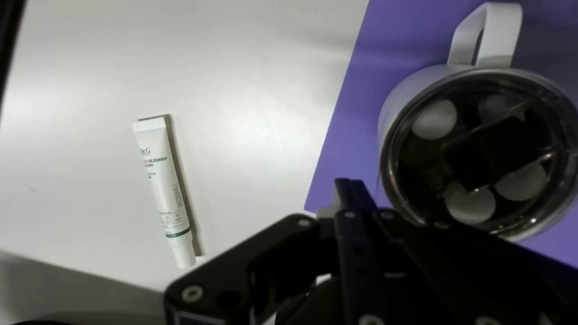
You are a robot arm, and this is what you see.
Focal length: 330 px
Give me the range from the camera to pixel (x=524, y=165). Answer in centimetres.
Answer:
Its depth is about 15.0 cm.
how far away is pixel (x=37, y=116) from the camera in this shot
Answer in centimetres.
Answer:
Roughly 32.5 cm.
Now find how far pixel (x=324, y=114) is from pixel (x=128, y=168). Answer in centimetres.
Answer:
approx 19.7 cm
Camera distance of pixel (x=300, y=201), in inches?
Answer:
Close to 11.3 in.
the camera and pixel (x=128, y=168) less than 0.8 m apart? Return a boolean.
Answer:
True
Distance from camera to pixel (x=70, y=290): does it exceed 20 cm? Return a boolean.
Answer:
True
